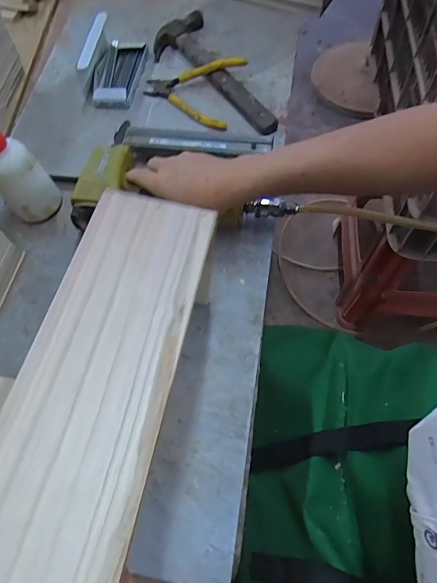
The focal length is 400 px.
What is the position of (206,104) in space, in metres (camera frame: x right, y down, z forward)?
(-0.017, -0.266, 0.565)

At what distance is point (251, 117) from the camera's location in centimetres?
53.7

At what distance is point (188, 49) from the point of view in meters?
0.614

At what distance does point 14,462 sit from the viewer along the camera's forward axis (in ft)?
0.678

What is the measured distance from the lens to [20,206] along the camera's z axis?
0.493 m

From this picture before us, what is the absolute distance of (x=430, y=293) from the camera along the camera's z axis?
36.41 inches

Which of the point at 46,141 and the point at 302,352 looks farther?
the point at 46,141

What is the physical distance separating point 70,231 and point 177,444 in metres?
0.291

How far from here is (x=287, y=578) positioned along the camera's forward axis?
0.401 metres

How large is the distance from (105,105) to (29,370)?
0.488m

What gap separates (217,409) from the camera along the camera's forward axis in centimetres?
39.2

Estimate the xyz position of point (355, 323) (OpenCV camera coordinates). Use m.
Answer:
(0.373, 0.087, 1.079)

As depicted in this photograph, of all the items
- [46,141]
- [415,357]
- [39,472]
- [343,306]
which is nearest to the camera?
[39,472]

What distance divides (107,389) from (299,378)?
0.291 metres

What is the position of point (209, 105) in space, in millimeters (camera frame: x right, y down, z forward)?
(-12, -264, 564)

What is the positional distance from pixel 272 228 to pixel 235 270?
7.5 cm

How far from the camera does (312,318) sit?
1.136 metres

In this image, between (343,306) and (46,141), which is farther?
(343,306)

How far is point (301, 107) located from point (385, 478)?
140.1cm

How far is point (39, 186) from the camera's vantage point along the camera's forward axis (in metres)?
0.486

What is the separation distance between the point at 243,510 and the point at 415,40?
2.291ft

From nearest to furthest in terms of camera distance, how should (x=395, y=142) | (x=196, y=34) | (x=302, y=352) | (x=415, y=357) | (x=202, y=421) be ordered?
(x=395, y=142) < (x=202, y=421) < (x=415, y=357) < (x=302, y=352) < (x=196, y=34)

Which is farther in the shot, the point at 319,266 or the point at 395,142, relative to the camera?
the point at 319,266
